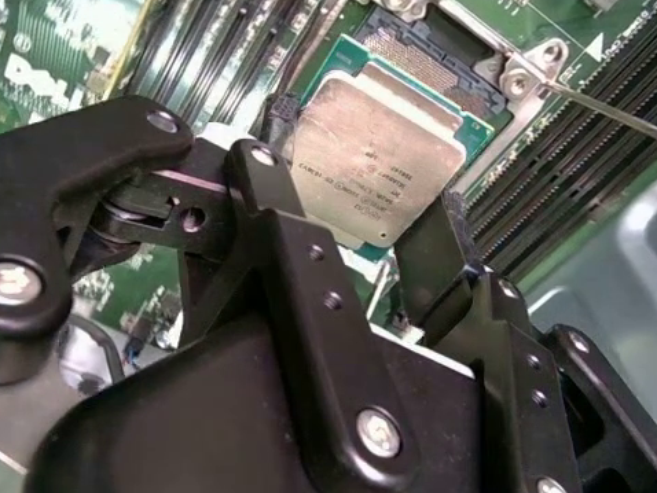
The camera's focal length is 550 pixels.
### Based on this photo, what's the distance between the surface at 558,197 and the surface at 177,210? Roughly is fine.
14 cm

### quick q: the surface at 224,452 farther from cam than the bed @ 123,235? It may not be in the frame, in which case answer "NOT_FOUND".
NOT_FOUND

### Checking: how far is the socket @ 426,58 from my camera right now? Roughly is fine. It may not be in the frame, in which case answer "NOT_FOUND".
16 cm

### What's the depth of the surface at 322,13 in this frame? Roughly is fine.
16 cm

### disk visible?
No

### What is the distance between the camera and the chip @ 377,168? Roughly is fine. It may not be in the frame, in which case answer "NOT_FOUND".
14 cm

